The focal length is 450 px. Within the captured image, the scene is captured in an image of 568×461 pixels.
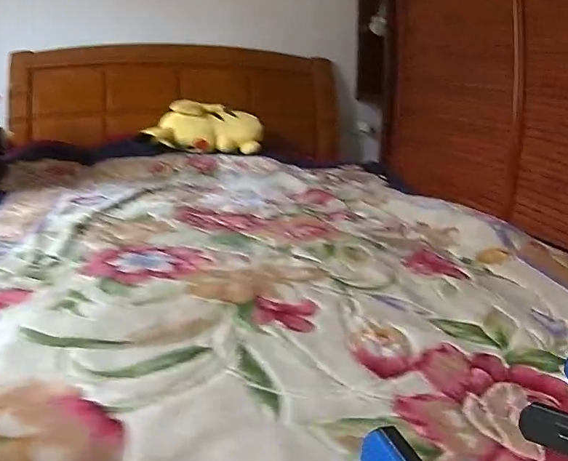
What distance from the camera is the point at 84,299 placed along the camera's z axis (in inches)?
19.72

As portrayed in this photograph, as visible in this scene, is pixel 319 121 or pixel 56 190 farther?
pixel 319 121

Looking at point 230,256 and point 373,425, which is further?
point 230,256

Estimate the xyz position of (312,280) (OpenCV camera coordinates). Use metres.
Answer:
(0.042, 0.071, 0.658)

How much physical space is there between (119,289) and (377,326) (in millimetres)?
329

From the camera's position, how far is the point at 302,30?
2.001 meters

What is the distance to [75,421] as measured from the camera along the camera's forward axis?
292 millimetres

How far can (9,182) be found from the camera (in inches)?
46.58

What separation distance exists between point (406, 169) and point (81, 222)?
1.270 metres

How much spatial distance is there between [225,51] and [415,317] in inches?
63.45

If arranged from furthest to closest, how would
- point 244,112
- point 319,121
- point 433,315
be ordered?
point 319,121 > point 244,112 > point 433,315

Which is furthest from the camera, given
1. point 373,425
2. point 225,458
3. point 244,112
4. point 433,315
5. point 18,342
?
point 244,112

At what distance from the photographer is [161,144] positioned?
1.576m

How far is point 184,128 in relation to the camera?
1608 mm

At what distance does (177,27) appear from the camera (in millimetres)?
1804

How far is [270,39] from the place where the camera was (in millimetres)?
1958

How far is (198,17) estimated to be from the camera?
182.8 centimetres

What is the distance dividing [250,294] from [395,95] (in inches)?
56.79

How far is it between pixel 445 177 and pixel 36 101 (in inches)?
61.90

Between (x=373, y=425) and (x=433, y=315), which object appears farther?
(x=433, y=315)

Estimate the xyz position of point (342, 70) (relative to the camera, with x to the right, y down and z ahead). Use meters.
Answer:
(0.313, -0.783, 2.108)

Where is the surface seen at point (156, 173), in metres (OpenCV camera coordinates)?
(-0.404, -0.192, 1.418)

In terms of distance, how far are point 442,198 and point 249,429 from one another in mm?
1367
